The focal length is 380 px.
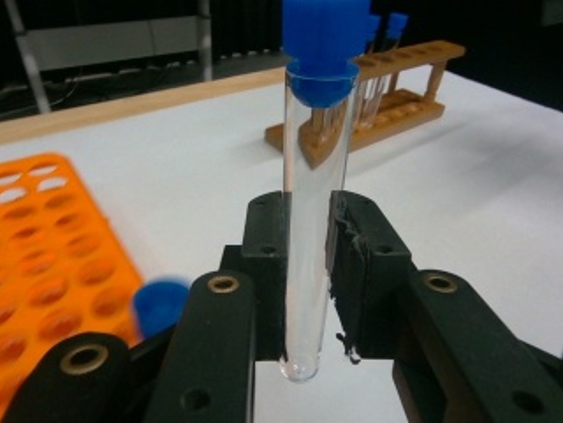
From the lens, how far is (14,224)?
0.21 m

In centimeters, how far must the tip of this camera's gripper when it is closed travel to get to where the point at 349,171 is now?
27.2

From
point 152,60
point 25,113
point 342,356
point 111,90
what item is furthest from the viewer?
point 152,60

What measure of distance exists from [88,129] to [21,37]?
1323 mm

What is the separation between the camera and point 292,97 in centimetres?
6.4

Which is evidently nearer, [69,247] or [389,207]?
[69,247]

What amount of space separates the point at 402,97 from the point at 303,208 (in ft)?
1.55

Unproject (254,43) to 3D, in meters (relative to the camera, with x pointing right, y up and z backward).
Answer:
(-0.181, 1.108, -2.512)

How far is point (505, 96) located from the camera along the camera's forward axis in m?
0.58

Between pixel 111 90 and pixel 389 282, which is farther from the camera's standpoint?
pixel 111 90

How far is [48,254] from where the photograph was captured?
195mm

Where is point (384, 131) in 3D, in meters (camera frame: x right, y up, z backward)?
(0.114, 0.089, -0.427)

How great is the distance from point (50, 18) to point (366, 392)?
6.599 feet

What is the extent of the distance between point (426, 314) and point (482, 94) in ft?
2.01

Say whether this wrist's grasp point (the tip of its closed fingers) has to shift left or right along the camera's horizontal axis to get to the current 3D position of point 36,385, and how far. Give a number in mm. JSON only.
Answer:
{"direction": "left", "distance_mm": 40}

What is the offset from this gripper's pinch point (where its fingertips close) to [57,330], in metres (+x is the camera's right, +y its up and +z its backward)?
(-0.105, -0.044, -0.049)

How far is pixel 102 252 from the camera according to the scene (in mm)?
198

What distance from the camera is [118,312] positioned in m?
0.17

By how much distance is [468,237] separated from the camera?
0.31 m

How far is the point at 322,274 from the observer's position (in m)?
0.09

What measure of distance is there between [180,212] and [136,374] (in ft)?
0.83

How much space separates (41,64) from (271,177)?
156.1 centimetres

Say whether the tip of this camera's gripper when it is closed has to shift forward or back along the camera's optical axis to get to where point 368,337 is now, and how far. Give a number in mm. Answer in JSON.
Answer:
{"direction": "back", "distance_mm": 33}

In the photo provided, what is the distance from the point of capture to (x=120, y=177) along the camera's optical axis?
0.34 metres

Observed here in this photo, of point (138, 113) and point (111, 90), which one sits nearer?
point (138, 113)

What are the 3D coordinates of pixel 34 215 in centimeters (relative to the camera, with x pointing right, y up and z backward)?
(-14.3, -0.3, -21.7)

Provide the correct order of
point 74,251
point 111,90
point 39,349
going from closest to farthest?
point 39,349 → point 74,251 → point 111,90
